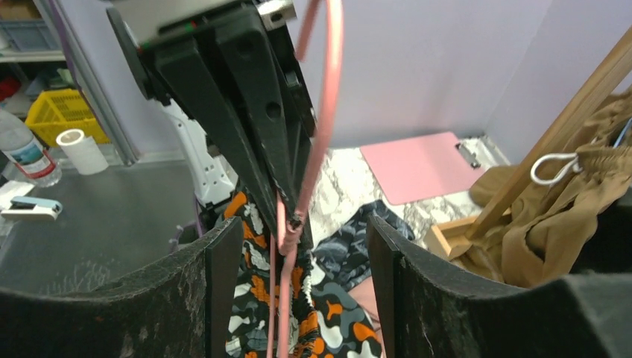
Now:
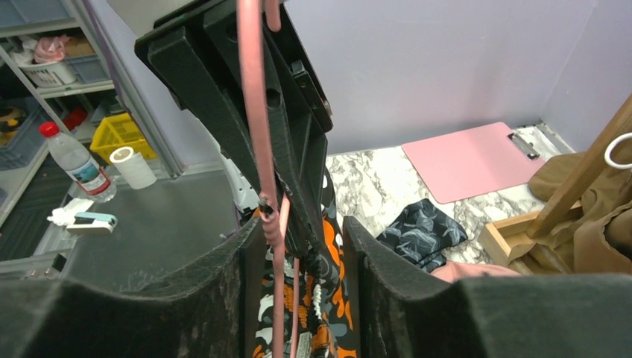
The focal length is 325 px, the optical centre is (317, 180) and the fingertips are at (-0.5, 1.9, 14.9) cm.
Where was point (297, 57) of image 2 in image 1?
[291, 68]
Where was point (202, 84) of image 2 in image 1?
[208, 95]
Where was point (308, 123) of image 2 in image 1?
[298, 130]
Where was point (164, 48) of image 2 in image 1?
[174, 58]
